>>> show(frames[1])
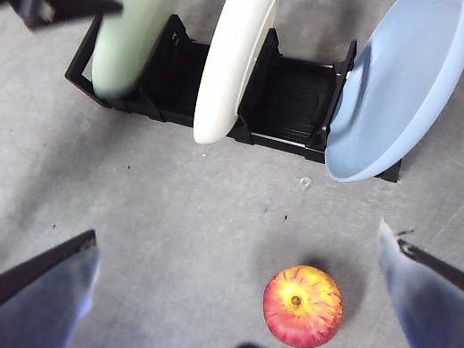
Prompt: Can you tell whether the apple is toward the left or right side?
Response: Right

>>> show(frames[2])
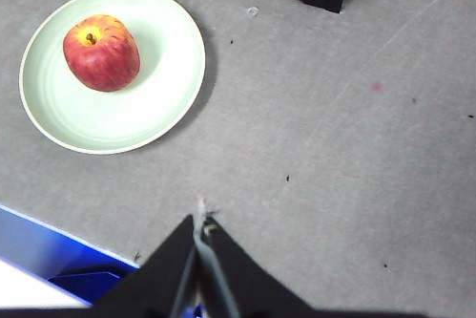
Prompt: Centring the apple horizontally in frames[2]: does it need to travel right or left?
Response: Right

